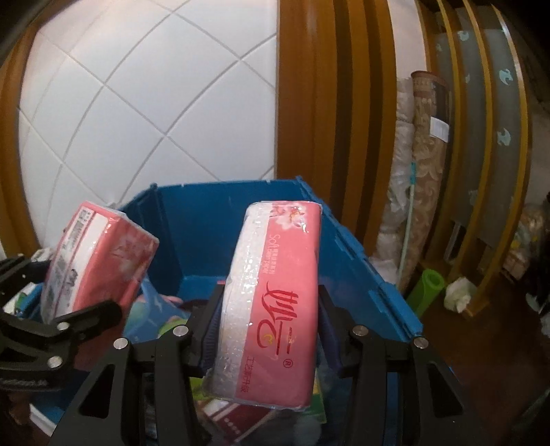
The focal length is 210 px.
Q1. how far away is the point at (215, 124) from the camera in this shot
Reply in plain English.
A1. Estimated at 706 mm.

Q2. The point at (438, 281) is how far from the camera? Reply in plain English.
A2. Around 868 mm.

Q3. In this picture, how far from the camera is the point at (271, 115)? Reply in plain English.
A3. I'd estimate 726 mm.

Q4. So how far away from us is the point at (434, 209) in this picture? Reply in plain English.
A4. 820 mm from the camera.

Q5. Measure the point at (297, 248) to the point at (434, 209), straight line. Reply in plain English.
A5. approx 1077 mm

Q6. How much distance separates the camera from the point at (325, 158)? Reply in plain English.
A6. It's roughly 691 mm from the lens.

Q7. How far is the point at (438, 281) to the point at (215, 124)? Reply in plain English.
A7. Roughly 1323 mm in a straight line.

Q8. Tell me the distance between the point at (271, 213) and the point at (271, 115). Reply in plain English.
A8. I'd say 743 mm.

